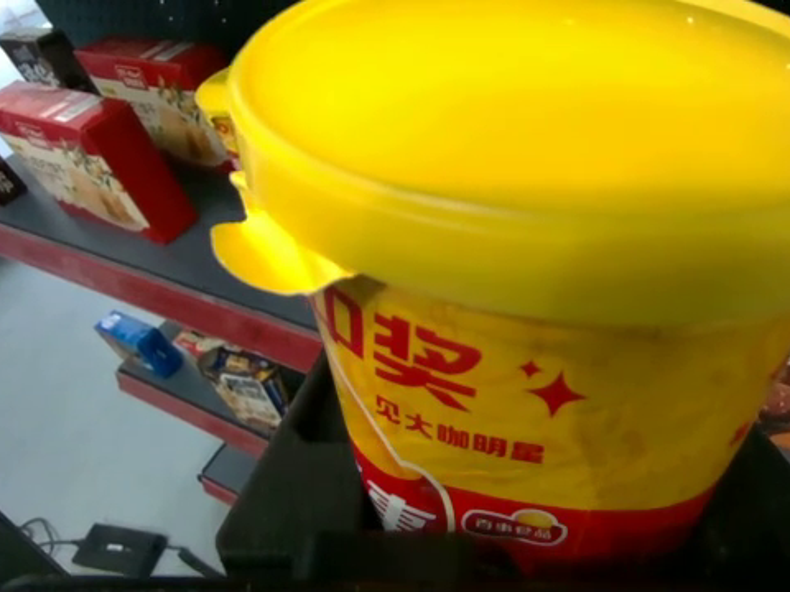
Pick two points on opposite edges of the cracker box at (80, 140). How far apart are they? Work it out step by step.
Real size ≈ 21.5 cm
Endpoints: (33, 84), (166, 241)
Apparent size = √((166 − 33)² + (241 − 84)²) = 206 px
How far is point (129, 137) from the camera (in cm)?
53.2
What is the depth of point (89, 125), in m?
0.498
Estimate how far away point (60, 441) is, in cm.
167.4
